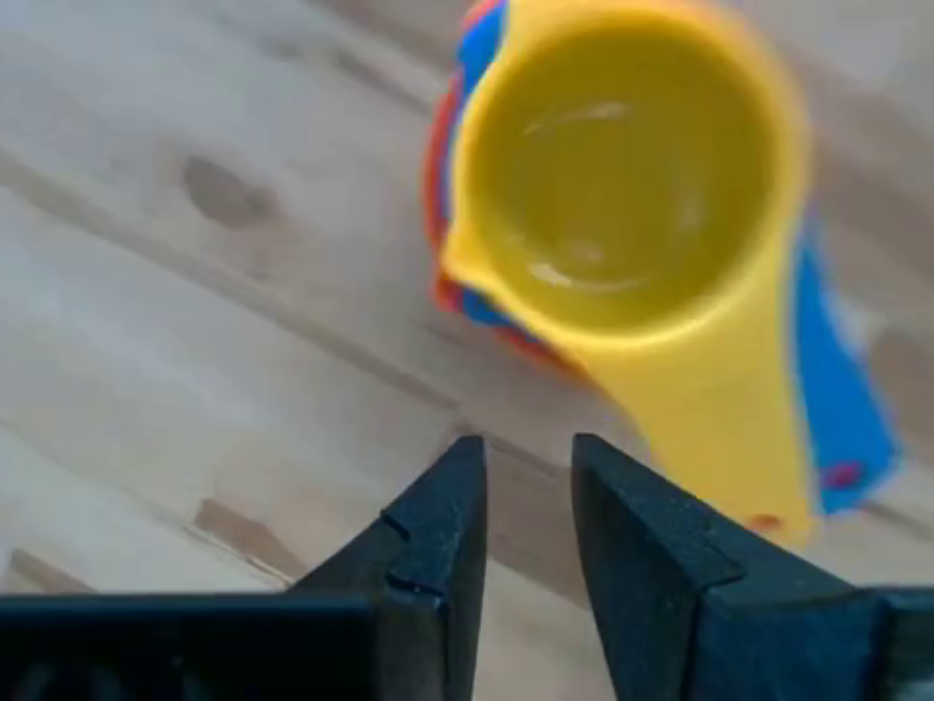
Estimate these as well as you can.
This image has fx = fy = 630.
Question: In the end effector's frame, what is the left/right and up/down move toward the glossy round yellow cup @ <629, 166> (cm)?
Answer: Go 2.9 cm right and 4.4 cm up.

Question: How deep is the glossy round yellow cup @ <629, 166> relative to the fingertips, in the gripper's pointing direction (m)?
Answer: 0.071 m more.

